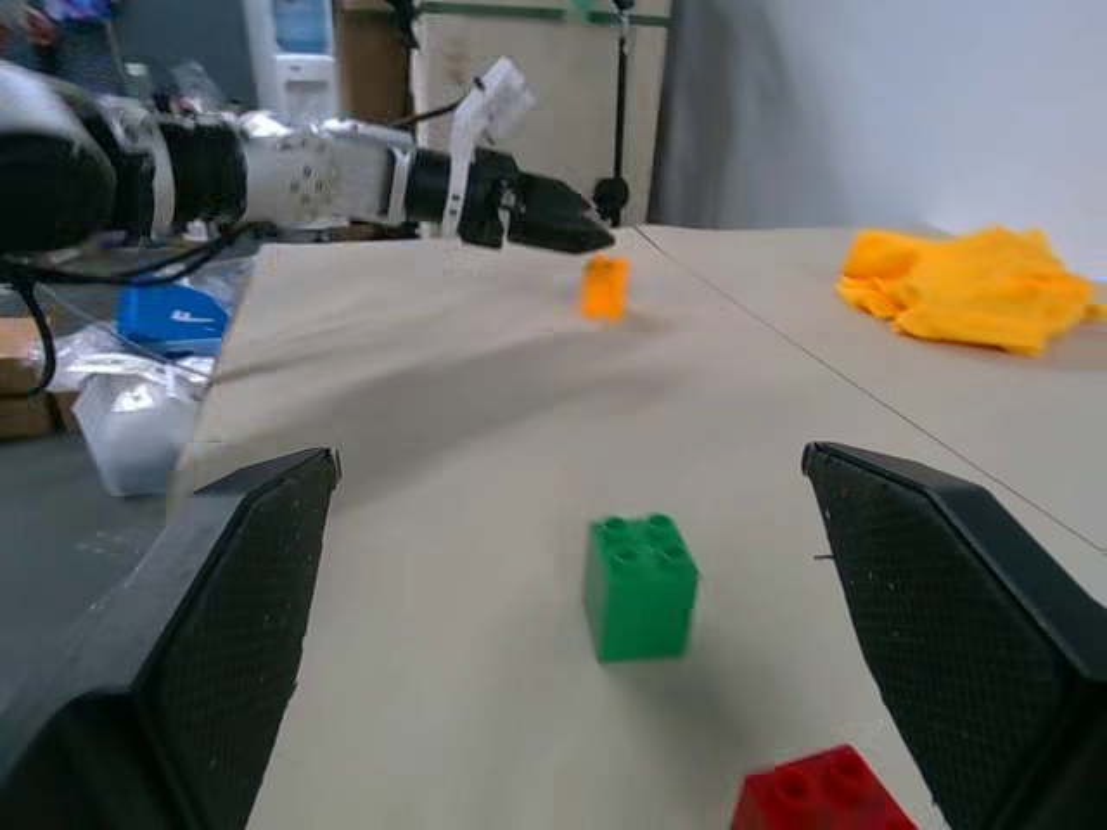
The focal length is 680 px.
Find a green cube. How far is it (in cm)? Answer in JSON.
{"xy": [640, 583], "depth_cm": 22.2}
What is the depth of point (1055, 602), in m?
0.06
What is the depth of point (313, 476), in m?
0.09
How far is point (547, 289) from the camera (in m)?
0.60
